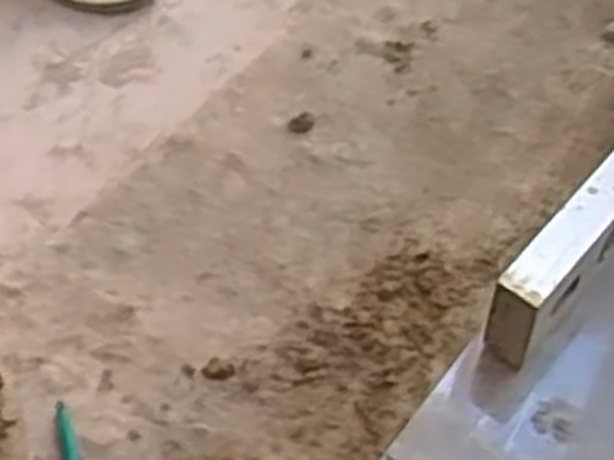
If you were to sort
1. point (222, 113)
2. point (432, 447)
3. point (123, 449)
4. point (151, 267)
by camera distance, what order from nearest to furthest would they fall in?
point (432, 447) → point (123, 449) → point (151, 267) → point (222, 113)

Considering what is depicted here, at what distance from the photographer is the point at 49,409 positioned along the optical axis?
71.1cm

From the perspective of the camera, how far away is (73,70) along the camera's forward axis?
1.127 meters

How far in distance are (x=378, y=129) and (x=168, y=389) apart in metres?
0.259

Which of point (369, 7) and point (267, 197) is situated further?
point (369, 7)

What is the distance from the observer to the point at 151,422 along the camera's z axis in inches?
28.10

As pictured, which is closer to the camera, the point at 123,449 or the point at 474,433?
the point at 474,433

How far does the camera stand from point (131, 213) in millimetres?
804

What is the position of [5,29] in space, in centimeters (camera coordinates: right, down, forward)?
(-31.2, -20.8, 116.0)

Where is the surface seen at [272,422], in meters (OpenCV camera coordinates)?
(-0.021, 0.120, 0.713)

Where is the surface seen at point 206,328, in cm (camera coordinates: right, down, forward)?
(-6.7, 6.5, 75.5)

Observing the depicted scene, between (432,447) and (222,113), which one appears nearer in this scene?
(432,447)

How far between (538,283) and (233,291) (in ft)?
1.139

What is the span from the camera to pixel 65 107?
3.509 ft

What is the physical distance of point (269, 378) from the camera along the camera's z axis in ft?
2.396

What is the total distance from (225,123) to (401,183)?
0.144m

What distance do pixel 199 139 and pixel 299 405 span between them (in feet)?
0.765

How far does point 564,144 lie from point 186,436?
35.9cm

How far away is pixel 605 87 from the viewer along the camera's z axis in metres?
0.878

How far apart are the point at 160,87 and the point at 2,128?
6.01 inches

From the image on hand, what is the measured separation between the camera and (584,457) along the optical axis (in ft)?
1.517

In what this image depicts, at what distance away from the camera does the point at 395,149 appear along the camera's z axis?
33.15 inches

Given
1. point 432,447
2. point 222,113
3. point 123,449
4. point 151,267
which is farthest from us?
point 222,113
